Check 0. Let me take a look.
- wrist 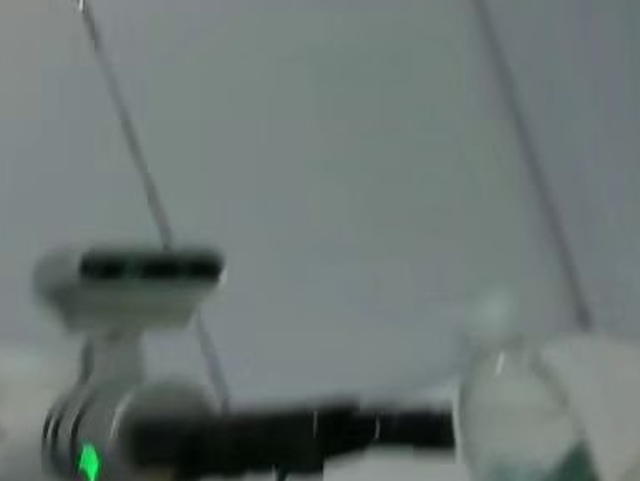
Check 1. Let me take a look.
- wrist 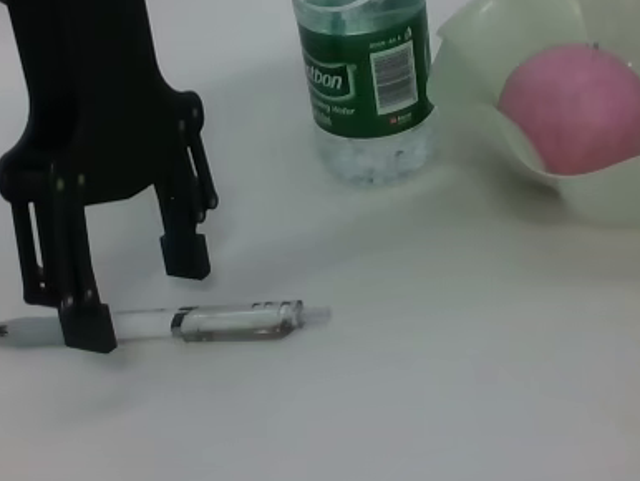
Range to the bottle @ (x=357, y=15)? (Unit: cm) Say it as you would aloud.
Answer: Forty-three centimetres
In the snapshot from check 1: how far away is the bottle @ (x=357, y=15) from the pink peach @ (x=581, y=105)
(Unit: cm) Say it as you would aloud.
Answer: Ten centimetres
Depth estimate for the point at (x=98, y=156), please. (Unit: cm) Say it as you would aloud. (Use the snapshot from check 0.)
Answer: Eighty-six centimetres
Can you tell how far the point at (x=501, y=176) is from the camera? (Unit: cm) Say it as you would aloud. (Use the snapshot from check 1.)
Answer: Forty-seven centimetres
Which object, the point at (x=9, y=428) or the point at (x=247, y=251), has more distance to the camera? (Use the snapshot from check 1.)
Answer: The point at (x=247, y=251)
